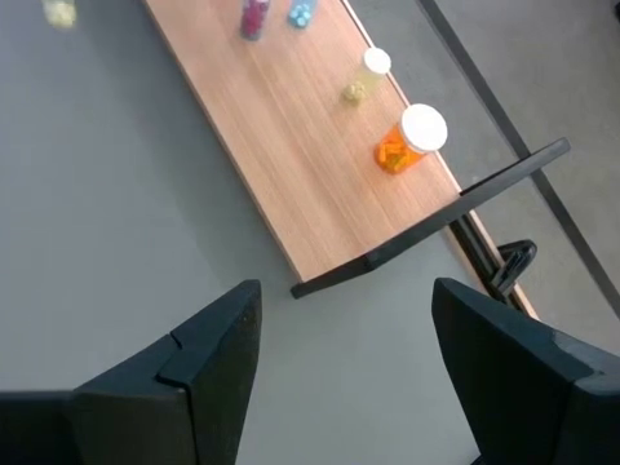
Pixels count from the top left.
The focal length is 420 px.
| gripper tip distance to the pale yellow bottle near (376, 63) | 31.9 centimeters |
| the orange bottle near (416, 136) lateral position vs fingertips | 7.7 centimeters to the right |
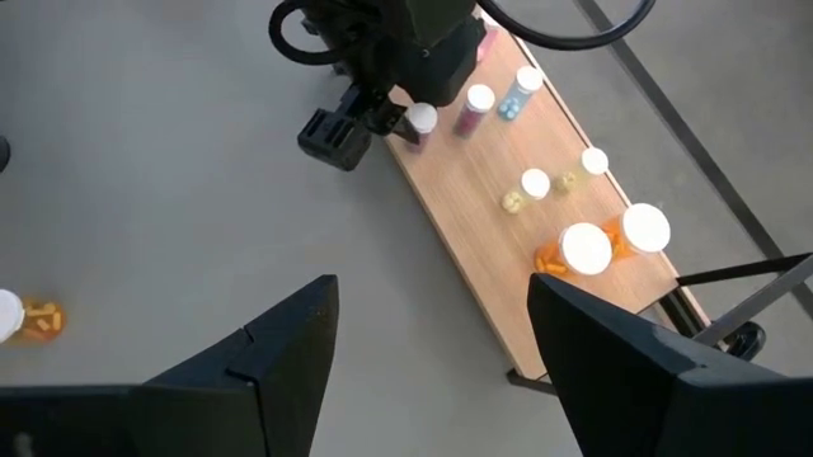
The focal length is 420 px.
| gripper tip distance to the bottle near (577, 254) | 27.5 centimeters |
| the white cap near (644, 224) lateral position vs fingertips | 20.3 centimeters to the right |
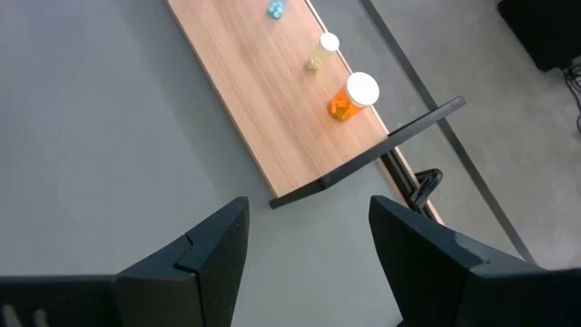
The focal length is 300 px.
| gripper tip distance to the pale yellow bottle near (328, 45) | 31.5 centimeters |
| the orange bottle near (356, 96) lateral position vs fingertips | 7.3 centimeters to the right |
